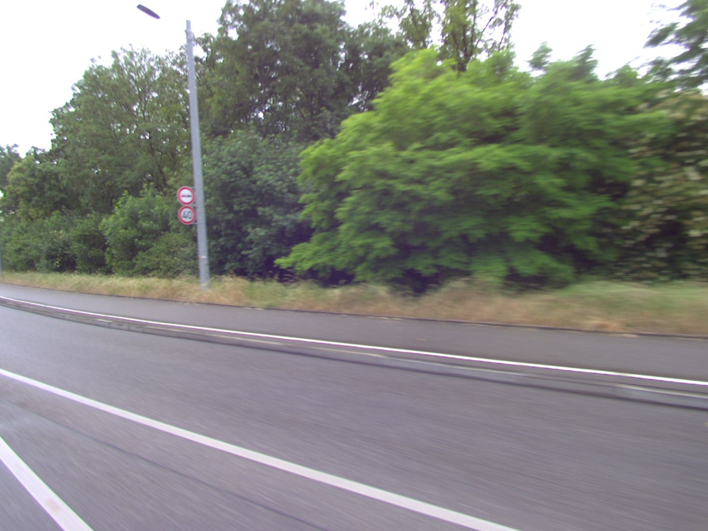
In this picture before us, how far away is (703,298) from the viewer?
7.82 meters

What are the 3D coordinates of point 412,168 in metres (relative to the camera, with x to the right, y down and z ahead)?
(1.27, -2.05, 10.31)

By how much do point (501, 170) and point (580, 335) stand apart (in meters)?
3.77

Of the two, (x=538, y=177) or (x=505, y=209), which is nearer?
(x=538, y=177)

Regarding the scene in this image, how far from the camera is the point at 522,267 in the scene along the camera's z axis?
10595 millimetres

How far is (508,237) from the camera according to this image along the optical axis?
12.7 metres

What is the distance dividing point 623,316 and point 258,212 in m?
11.3

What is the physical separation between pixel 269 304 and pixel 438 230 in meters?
4.80

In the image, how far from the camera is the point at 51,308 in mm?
14866

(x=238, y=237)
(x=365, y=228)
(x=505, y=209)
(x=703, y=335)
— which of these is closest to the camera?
(x=703, y=335)

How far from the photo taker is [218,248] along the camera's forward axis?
1686 cm

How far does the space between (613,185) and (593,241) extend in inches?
74.9

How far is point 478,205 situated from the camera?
10668mm

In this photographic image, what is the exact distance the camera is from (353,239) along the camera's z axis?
11.2m

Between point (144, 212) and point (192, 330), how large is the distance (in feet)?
54.0

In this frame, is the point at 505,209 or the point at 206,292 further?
the point at 206,292

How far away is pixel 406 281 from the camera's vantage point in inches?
495

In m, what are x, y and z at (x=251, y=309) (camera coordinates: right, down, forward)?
(-2.85, 1.18, 12.65)

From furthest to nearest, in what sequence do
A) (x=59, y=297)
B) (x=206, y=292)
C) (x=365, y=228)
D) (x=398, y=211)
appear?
(x=59, y=297), (x=206, y=292), (x=365, y=228), (x=398, y=211)

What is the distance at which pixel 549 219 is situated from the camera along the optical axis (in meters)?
10.6

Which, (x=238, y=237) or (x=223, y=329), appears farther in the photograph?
(x=238, y=237)

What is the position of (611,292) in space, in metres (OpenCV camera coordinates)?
(4.59, 0.47, 8.78)

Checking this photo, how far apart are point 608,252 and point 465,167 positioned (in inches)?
185
